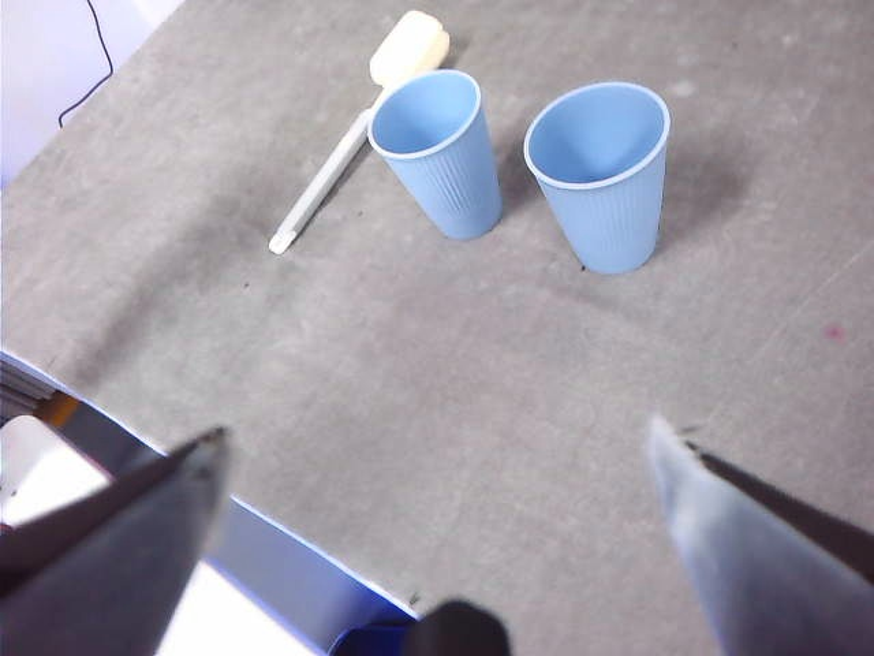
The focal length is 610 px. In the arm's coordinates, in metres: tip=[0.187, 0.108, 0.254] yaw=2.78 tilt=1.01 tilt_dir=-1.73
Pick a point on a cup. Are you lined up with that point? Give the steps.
Cup: pixel (596, 144)
Spot straight below the gripper: (582, 633)
Gap right in the image ~ 0.052 m
Gap up in the image ~ 0.276 m
Image right, in the arm's axes = (cos(yaw), sin(yaw)) = (cos(2.78), sin(2.78)) = (-0.935, 0.354)
Image up, in the arm's axes = (-sin(yaw), cos(yaw)) = (-0.354, -0.935)
Move = gap right * image right + gap up * image up = 0.052 * (-0.935, 0.354) + 0.276 * (-0.354, -0.935) = (-0.146, -0.240) m
Target = tip + move = (0.187, 0.108) + (-0.146, -0.240) = (0.041, -0.132) m
Length of the move = sqrt((-0.146)**2 + (-0.240)**2) = 0.281 m
Lined up (within 0.02 m)? 0.281 >= 0.02, so no
